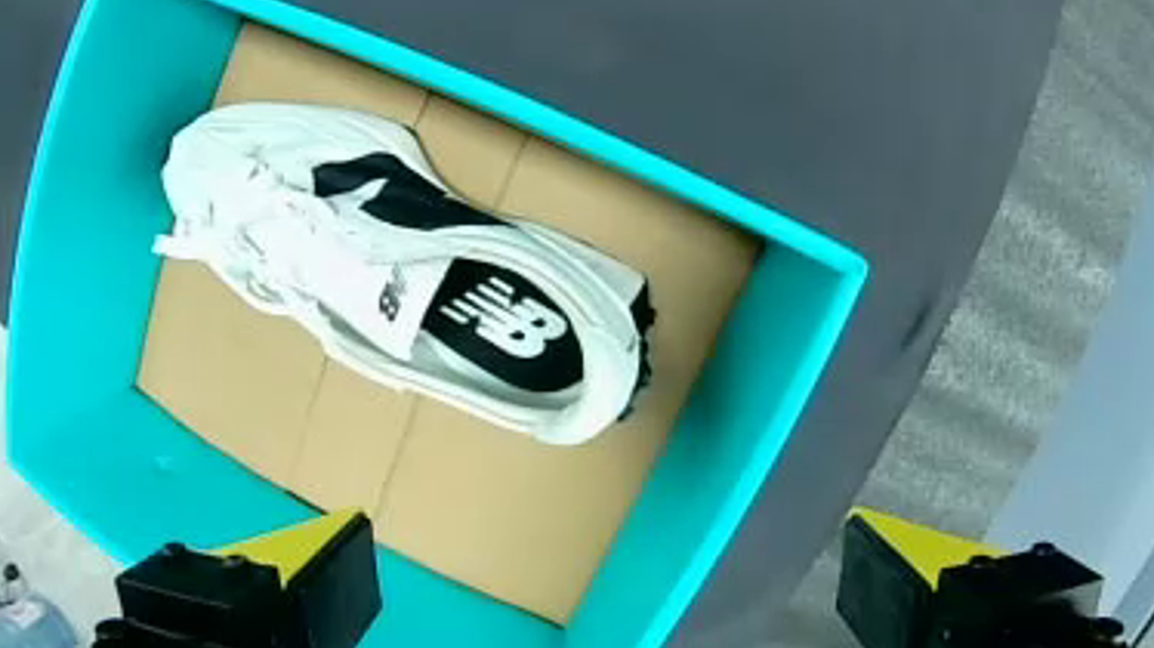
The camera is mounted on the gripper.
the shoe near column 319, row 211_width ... 90mm
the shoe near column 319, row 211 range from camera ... 267mm
